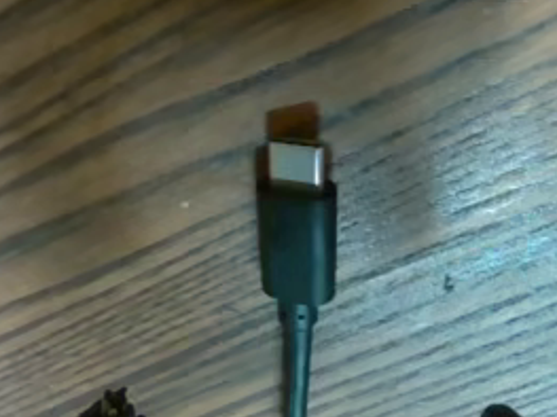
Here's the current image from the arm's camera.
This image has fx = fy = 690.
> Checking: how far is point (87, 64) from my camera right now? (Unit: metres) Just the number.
0.098
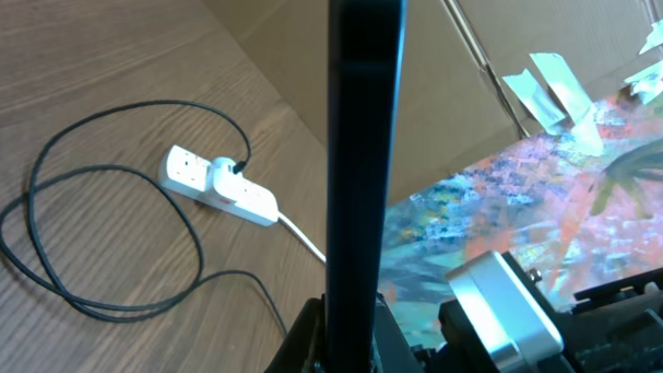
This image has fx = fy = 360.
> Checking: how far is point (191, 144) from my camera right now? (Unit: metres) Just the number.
0.563
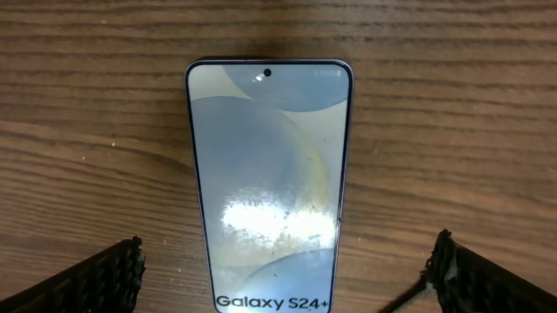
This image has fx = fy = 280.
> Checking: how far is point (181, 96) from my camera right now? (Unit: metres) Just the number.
0.137
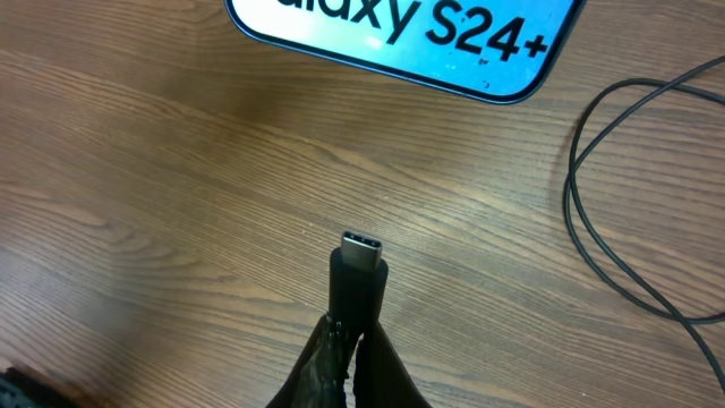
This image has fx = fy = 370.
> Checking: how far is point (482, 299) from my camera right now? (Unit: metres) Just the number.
0.336
